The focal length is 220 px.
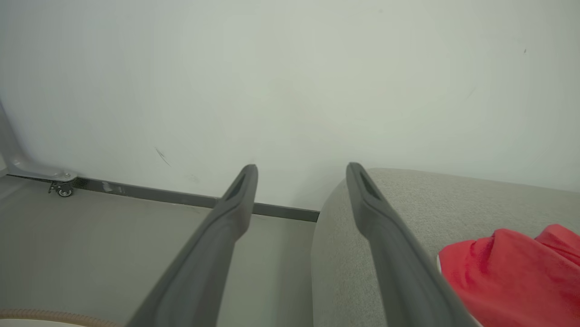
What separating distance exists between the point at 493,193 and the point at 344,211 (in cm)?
25.6

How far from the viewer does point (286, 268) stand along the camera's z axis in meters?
0.65

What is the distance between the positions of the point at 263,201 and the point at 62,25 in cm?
70.6

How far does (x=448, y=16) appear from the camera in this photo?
0.45 m

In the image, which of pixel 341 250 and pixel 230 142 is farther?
pixel 230 142

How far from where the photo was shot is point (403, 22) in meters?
0.47

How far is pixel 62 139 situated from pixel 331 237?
34.48 inches

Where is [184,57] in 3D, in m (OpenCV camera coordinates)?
(-0.261, -0.302, 0.540)

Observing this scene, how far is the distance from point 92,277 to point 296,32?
76.6 cm

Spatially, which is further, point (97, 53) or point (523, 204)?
point (97, 53)

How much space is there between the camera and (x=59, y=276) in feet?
1.72

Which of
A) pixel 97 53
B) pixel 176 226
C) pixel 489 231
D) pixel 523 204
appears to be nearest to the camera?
pixel 489 231

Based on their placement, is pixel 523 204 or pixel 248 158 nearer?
pixel 523 204

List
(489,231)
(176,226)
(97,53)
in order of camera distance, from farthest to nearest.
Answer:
(176,226) → (97,53) → (489,231)

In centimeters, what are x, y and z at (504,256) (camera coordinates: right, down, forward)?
(20.1, 7.1, 20.4)

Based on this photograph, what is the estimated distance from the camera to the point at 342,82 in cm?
54.8

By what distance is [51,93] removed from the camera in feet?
1.98

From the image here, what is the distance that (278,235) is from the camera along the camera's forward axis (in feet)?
2.43

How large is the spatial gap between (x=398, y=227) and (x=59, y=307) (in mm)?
722

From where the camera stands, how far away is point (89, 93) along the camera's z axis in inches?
23.66

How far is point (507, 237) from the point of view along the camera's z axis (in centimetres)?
22.0

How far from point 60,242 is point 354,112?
0.88m

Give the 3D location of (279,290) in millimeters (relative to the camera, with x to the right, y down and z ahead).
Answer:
(-32, 290, 592)
